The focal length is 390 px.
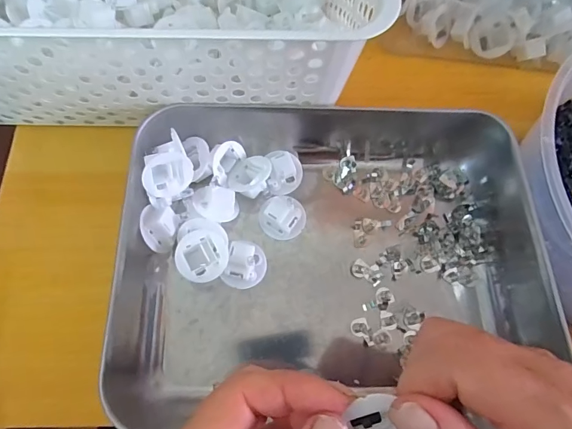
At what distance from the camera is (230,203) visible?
0.269 m

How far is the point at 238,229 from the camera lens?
0.283 meters

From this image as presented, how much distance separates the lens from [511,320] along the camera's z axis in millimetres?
252

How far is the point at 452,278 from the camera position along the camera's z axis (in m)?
0.280

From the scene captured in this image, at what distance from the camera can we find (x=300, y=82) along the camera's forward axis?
0.243 meters

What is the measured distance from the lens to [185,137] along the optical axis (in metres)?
0.279

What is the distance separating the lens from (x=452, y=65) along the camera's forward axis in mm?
337

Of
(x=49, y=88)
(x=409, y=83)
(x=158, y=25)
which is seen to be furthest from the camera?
(x=409, y=83)

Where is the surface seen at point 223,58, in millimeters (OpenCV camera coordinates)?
(-35, -87, 218)

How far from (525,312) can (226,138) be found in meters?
0.227

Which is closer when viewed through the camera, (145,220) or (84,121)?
(145,220)

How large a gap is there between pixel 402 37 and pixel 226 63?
0.197 metres

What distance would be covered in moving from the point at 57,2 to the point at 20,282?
0.192m

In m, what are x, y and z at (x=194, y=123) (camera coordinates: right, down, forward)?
(-0.066, -0.065, 0.278)

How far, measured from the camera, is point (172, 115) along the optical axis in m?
0.266

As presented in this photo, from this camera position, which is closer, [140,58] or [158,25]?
[140,58]

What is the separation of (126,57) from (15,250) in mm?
153

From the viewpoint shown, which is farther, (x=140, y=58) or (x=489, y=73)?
(x=489, y=73)

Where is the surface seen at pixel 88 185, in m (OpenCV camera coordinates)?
(-0.146, -0.021, 0.282)

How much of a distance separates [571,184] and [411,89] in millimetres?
139

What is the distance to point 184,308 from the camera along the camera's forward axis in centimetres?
25.7

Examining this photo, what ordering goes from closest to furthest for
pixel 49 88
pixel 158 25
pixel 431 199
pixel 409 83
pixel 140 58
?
pixel 140 58, pixel 49 88, pixel 158 25, pixel 431 199, pixel 409 83
